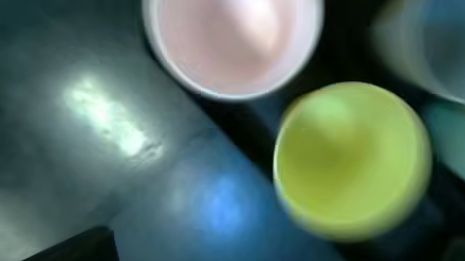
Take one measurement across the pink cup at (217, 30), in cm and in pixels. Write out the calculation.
Real size ~ 7.8 cm
Opposite edges: (146, 30), (320, 30)
Size in pixels = 320 - 146 = 174 px
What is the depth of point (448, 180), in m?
0.28
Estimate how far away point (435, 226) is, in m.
0.29
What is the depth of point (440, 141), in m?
0.24
